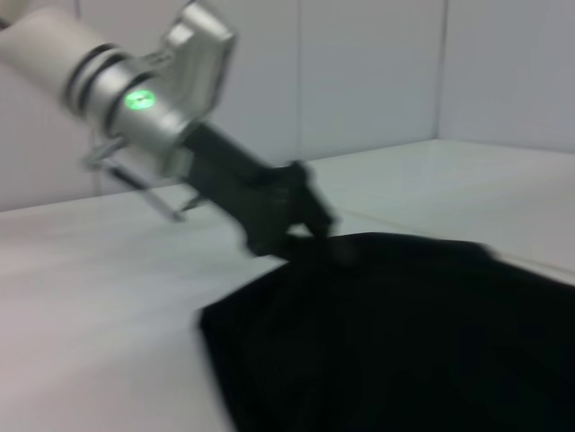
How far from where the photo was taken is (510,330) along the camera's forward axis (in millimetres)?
377

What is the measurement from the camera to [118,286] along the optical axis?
49.0 centimetres

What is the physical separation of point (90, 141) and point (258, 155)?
0.307m

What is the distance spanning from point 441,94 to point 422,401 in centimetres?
104.5

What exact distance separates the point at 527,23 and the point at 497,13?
0.070m

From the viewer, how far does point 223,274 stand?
0.505 m

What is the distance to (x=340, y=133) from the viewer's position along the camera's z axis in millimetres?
1104

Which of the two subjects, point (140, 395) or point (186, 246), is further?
point (186, 246)

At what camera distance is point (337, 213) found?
69.3cm

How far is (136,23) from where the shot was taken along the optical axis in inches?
31.42

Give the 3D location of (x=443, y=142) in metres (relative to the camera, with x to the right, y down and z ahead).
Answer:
(0.341, -0.168, 1.238)

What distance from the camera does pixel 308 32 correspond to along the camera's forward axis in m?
0.990

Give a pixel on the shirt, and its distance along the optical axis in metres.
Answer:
(413, 333), 0.376 metres

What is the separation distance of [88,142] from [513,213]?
58.9cm

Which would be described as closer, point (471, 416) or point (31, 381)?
point (471, 416)

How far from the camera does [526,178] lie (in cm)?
86.9

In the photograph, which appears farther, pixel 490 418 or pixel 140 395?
pixel 140 395

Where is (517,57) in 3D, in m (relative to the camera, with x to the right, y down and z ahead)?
(0.445, -0.317, 1.093)
